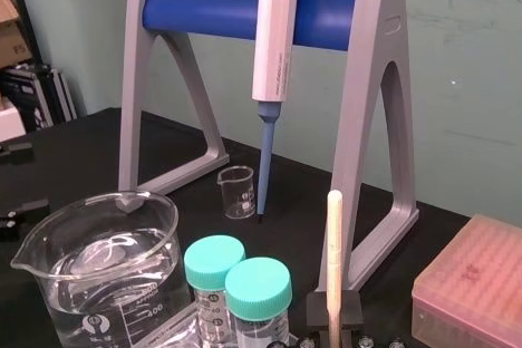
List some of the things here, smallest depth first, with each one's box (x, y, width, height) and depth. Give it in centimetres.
vial with teal cap: [184, 235, 61, 107], 24.2 cm
small glass beaker: [218, 165, 37, 55], 47.5 cm

